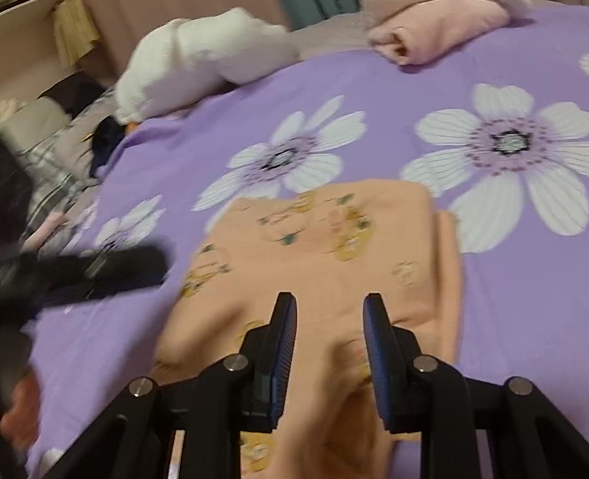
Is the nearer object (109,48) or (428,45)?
(428,45)

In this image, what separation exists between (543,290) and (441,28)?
398 mm

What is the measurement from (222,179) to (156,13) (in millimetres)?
1355

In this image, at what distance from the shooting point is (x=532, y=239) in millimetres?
171

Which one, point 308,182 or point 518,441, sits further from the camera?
point 308,182

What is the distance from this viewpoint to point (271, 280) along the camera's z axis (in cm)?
22.3

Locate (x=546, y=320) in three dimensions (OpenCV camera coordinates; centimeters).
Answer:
(13.8, 4.8, 13.2)

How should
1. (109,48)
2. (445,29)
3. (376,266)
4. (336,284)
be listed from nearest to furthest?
1. (376,266)
2. (336,284)
3. (445,29)
4. (109,48)

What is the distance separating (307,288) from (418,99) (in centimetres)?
30.4

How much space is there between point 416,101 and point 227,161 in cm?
30.9

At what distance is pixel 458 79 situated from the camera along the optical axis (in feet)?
1.133

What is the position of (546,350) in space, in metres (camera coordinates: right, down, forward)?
(0.131, 0.062, 0.121)

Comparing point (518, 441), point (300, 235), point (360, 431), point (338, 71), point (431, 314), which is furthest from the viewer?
point (338, 71)

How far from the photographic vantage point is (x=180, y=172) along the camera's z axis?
1.852 ft

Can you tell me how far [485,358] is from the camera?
0.453 feet

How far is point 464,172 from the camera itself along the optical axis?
0.246 metres

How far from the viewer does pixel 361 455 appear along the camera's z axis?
0.406 feet

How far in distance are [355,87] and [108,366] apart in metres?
0.491

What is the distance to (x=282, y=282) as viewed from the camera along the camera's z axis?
0.219 meters

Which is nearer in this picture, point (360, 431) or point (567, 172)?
point (360, 431)

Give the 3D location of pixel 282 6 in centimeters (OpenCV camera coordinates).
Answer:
(-8.1, -97.6, 108.4)

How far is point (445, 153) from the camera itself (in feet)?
0.913

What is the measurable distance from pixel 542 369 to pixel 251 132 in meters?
0.528
